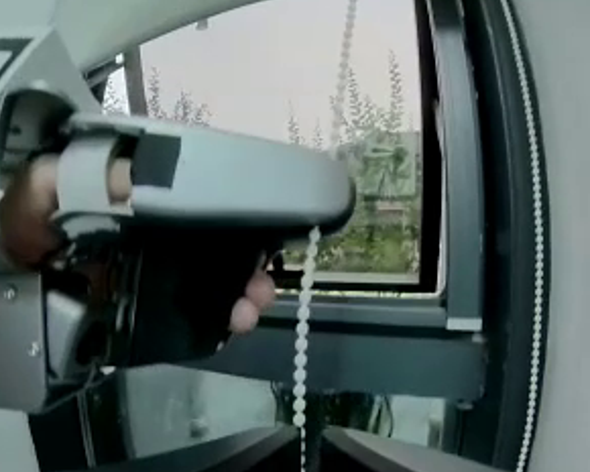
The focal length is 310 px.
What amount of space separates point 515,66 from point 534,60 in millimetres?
20

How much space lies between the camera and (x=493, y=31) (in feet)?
0.80

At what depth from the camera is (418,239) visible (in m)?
0.59

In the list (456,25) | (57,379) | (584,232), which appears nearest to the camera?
(57,379)

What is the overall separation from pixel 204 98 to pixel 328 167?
638 mm

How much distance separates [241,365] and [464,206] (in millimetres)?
293

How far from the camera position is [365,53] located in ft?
1.75

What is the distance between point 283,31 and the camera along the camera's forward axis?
57.1 centimetres

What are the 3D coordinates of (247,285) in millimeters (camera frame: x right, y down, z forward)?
(-22, 22, 136)

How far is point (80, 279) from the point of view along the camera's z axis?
0.11m

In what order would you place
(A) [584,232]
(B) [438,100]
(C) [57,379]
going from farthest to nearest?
(B) [438,100], (A) [584,232], (C) [57,379]

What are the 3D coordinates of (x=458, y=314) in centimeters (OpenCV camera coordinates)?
(15.3, 7.1, 25.8)

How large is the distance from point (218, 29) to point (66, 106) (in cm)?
66.1

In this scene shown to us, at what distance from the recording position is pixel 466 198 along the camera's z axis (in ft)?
0.89

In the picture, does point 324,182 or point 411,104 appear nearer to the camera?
point 324,182

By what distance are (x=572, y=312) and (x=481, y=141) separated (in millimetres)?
186

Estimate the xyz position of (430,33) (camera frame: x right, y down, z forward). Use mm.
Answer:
(228, -363, 474)

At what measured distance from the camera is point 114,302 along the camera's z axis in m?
0.12

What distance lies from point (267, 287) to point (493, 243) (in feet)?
0.79

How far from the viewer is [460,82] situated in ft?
0.94

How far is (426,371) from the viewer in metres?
0.27

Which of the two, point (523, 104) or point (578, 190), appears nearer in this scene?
point (578, 190)

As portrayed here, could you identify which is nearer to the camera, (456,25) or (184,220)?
(184,220)
